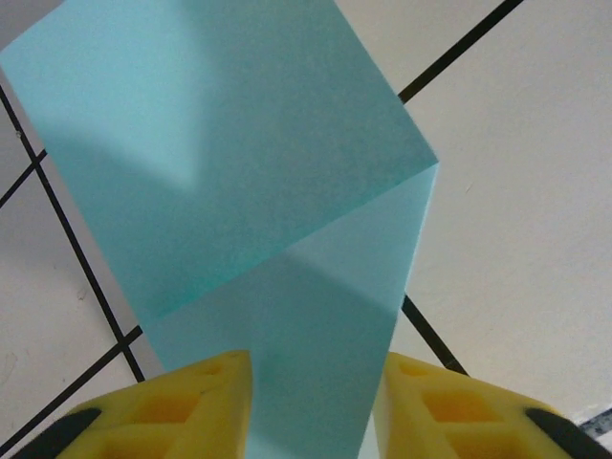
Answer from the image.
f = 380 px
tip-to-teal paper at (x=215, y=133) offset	1.1 in to the left, then 2.0 in up, then 1.6 in forward
